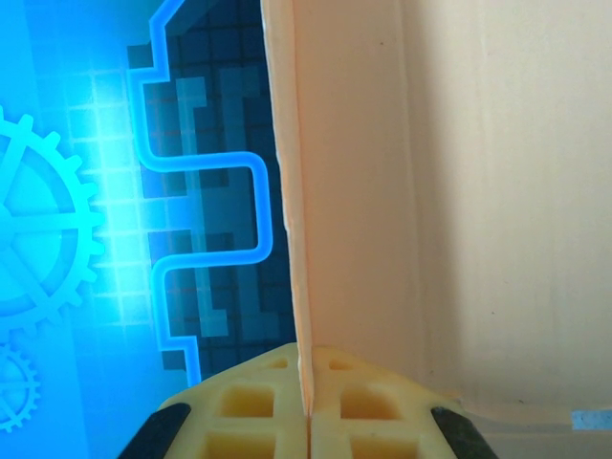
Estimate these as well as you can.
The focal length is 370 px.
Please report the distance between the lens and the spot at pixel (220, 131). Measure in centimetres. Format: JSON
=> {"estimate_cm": 43.1}
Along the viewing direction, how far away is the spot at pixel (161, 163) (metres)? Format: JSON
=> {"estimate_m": 0.437}
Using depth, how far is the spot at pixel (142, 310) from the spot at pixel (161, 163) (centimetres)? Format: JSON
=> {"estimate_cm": 18.1}
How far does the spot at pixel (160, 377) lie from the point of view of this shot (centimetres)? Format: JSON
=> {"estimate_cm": 46.7}
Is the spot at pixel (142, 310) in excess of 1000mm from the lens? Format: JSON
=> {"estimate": false}
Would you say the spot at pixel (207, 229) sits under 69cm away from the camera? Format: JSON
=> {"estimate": true}
